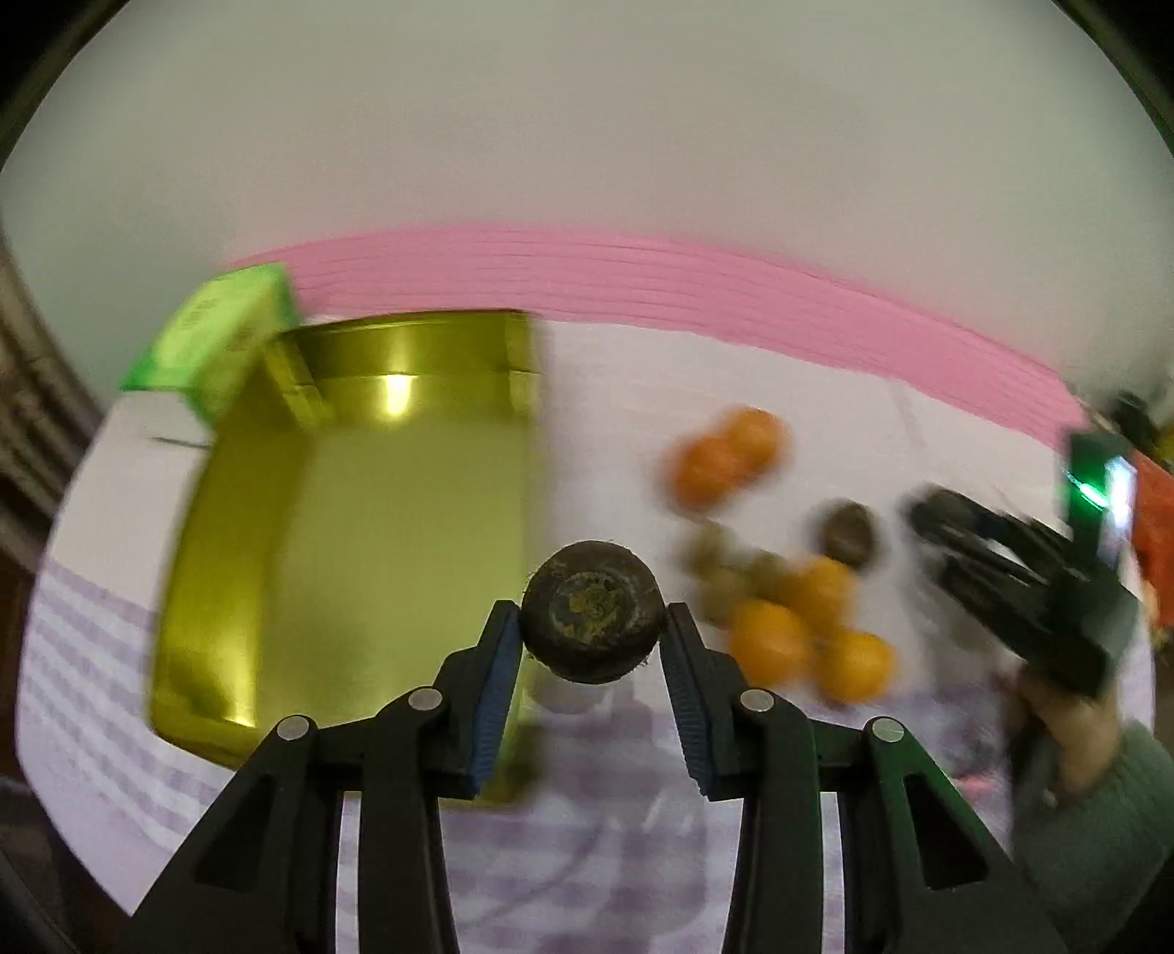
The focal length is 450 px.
[INFO] true width of the dark round fruit: 4 cm
